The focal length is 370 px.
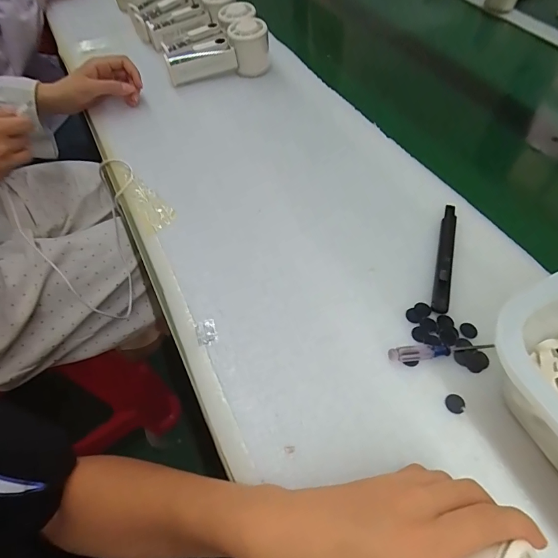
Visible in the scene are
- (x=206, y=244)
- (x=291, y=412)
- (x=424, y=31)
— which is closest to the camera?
(x=291, y=412)

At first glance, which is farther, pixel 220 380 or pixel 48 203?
pixel 48 203

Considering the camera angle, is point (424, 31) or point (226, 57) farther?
point (424, 31)

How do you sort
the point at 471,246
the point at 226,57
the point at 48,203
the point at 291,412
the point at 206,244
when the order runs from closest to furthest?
the point at 291,412 < the point at 471,246 < the point at 226,57 < the point at 48,203 < the point at 206,244

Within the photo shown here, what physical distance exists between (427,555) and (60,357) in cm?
55.4

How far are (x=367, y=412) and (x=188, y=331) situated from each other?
0.165 metres

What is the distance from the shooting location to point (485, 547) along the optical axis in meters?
0.189

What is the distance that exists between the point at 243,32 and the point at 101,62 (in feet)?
0.667

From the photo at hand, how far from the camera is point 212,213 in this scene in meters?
0.709

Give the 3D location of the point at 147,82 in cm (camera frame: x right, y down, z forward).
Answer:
(-18.7, -28.1, 53.3)

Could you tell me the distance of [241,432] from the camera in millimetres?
284

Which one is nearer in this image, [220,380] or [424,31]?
[220,380]

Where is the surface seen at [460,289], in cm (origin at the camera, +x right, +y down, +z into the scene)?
(17.1, 1.0, 35.2)

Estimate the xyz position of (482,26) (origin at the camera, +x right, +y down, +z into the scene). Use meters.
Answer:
(0.416, -0.517, 0.765)

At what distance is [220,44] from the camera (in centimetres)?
53.9

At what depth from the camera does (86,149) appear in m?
0.913

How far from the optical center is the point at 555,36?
2.382 ft

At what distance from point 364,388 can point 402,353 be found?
4.3 cm

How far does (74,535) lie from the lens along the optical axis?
0.276 metres

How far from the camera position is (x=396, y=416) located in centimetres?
29.4

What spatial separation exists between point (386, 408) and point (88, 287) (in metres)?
0.439

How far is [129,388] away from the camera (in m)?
0.856

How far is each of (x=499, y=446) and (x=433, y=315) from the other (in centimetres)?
11.3
